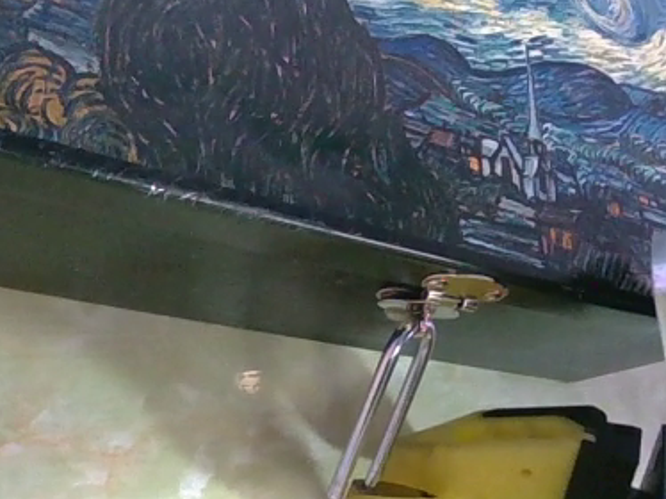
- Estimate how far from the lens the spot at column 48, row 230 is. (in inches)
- About 6.0 in
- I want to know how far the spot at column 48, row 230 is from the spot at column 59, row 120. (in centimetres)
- About 3.5 cm
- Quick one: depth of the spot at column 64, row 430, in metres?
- About 0.188 m
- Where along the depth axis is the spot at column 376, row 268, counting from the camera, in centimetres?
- About 15.7 cm
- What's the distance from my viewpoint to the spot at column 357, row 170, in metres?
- About 0.153 m
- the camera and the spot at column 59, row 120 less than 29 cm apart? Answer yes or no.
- Yes
